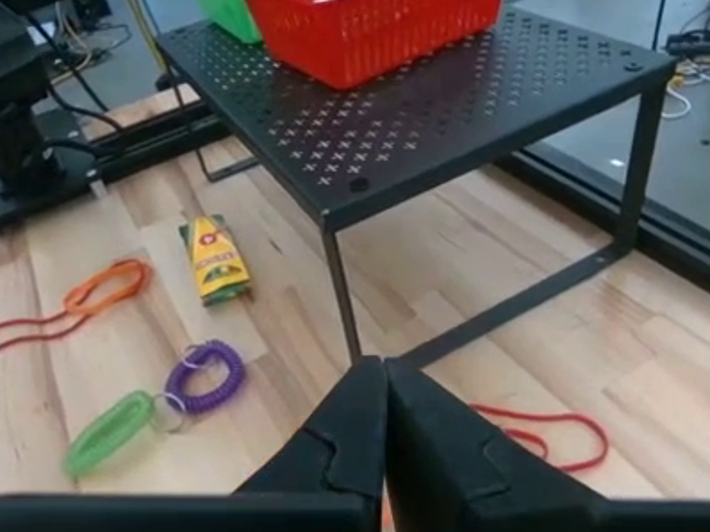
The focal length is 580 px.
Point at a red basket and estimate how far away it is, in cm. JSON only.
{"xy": [379, 8], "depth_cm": 31.5}
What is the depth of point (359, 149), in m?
0.29
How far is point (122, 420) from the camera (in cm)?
35.3
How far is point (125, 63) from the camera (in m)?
3.25
